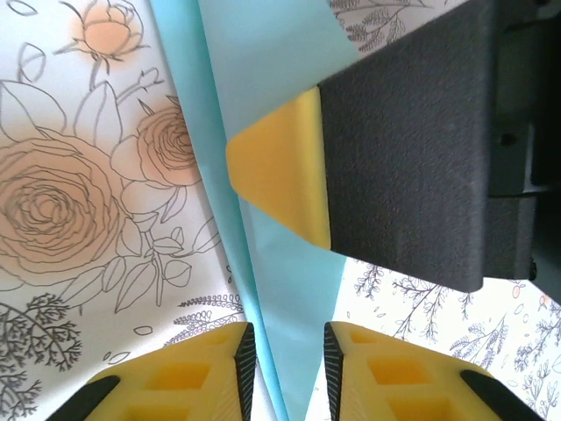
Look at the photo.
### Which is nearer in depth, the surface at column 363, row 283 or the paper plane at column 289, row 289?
The paper plane at column 289, row 289.

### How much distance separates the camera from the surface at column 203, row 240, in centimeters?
11.8 cm.

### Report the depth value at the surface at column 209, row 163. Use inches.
4.6 in.

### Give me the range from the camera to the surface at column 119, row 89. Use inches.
4.1 in.

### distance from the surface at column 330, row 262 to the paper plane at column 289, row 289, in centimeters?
2.0 cm.

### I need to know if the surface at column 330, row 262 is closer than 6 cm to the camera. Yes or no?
No.

